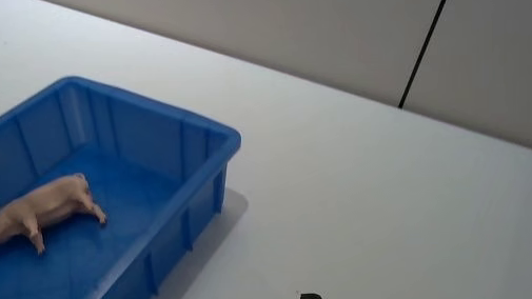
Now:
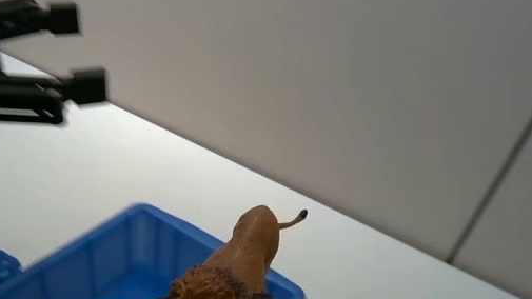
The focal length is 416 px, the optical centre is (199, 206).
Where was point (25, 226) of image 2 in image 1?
out of view
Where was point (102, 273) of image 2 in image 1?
[40, 153]
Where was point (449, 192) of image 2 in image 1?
[393, 29]
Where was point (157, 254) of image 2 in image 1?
[96, 129]
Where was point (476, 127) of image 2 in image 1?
out of view
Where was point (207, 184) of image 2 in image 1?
[149, 64]
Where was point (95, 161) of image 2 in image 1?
[28, 56]
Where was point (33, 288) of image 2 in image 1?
out of view
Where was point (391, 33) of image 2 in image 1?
out of view
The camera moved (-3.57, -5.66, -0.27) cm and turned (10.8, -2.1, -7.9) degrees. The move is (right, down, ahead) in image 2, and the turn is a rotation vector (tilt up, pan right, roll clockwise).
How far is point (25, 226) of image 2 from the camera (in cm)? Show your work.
In image 1: out of view, so can't triangulate
Depth by eye ≈ 46.3 cm
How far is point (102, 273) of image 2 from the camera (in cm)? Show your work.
In image 1: (40, 153)
Lens distortion: small
With the camera's turn undone = (40, 153) rotated by (-10.8, 2.1, 7.9) degrees = (62, 212)
Parallax in y = 212 - 273 = -61 px
Pixels from centre = 212 - 206 = 6 px
Depth = (focal length · move down - pixels from centre · move ahead) / parallax = (416 · (-5.66) - 6 · (-0.27)) / (-61) = (-2354.56 - (-1.62)) / (-61) = -2352.94 / (-61) = 38.6 cm
